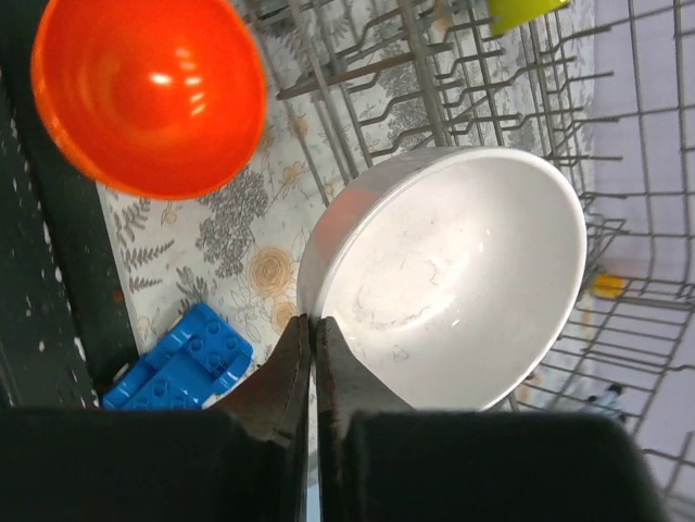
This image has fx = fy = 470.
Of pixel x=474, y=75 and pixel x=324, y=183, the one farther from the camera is pixel x=474, y=75.
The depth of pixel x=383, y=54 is 425 millimetres.
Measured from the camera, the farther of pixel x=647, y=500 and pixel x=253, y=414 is pixel x=253, y=414.
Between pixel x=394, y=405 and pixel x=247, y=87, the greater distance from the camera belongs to pixel x=247, y=87.
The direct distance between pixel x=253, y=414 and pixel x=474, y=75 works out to 520 millimetres.
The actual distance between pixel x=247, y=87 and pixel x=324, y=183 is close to 143 millimetres.
